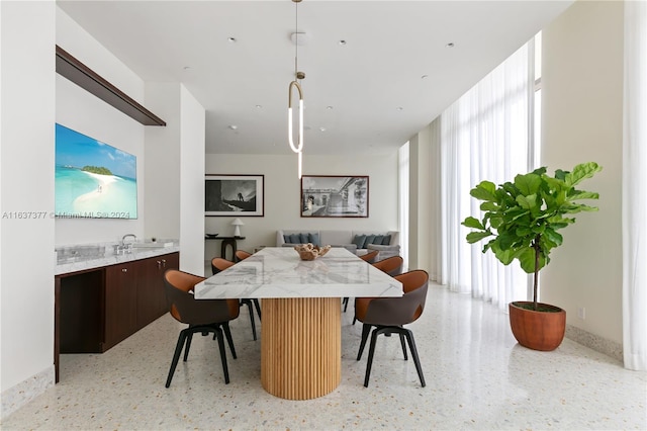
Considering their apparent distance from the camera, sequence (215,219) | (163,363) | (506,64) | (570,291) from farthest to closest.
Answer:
(215,219) → (506,64) → (570,291) → (163,363)

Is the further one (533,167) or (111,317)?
(533,167)

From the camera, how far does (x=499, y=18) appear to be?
2871 millimetres

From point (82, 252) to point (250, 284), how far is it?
7.86 ft

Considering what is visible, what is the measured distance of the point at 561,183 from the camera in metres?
2.63

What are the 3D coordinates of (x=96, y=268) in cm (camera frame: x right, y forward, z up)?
(-190, 271, -45)

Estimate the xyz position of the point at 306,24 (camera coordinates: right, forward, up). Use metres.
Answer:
(-0.15, 2.98, 1.76)

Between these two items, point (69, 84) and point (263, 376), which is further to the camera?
point (69, 84)

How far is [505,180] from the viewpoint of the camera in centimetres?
398

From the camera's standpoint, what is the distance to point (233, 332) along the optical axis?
337cm

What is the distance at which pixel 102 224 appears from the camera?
350cm

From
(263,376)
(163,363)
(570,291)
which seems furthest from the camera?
(570,291)

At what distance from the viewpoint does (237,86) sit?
4363 mm

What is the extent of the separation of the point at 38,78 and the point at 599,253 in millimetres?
4566

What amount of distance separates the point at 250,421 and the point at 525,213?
2627mm

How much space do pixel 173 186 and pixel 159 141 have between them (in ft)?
2.09

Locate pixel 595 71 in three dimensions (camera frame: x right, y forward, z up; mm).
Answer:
(2443, 2895, 1292)

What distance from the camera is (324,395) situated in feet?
6.87

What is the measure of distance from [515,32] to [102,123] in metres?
4.32

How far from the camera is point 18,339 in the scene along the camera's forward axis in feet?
6.57

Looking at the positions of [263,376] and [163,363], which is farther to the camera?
[163,363]

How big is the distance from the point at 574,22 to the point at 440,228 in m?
3.58

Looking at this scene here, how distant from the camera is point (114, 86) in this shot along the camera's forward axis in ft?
10.8
